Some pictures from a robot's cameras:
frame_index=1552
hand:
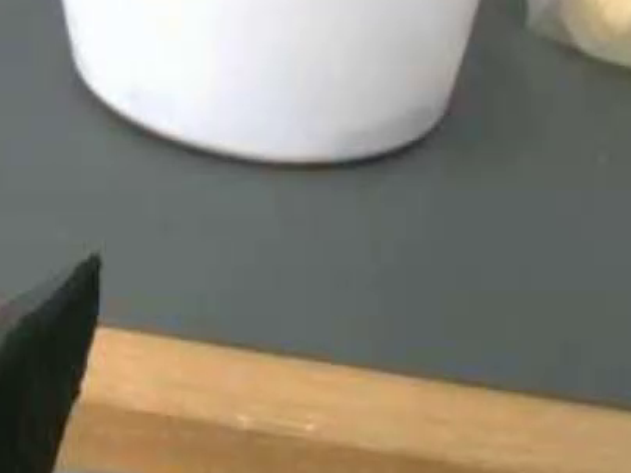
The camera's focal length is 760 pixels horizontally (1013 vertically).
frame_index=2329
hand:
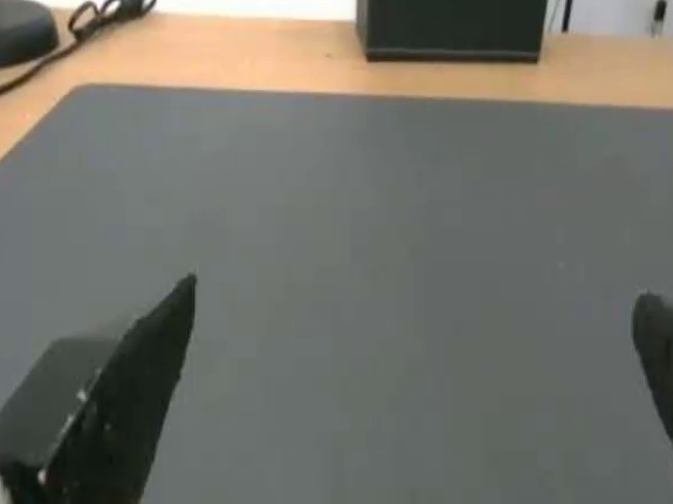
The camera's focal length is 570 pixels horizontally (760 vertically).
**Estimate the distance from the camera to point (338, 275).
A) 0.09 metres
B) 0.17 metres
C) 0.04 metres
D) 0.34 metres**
D) 0.34 metres

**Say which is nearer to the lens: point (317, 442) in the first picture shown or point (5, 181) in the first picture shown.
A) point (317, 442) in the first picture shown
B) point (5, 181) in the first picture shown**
A) point (317, 442) in the first picture shown

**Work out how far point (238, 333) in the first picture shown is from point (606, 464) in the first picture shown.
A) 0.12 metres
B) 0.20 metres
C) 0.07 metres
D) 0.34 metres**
A) 0.12 metres

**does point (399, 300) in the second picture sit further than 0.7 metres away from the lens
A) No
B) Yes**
A) No

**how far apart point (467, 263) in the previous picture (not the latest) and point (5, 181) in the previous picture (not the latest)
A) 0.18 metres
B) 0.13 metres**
A) 0.18 metres

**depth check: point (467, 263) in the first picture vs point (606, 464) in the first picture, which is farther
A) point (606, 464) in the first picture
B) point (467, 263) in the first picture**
B) point (467, 263) in the first picture

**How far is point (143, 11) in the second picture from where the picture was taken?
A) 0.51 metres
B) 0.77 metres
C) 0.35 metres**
B) 0.77 metres

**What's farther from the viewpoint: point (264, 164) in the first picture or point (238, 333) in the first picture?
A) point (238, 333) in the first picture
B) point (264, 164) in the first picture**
B) point (264, 164) in the first picture

